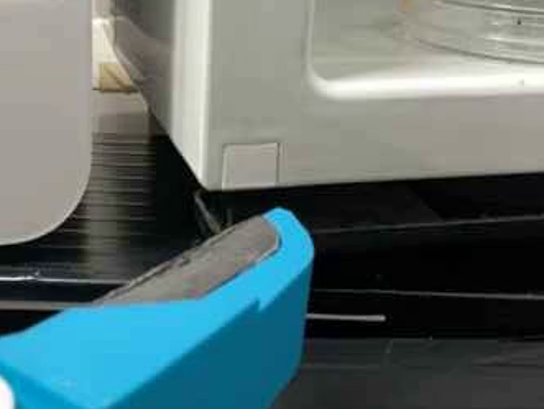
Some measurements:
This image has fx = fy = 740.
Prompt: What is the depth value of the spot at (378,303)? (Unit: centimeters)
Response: approx. 26.4 cm

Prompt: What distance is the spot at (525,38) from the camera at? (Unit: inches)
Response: approx. 11.5 in

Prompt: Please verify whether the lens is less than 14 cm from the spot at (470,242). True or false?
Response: false

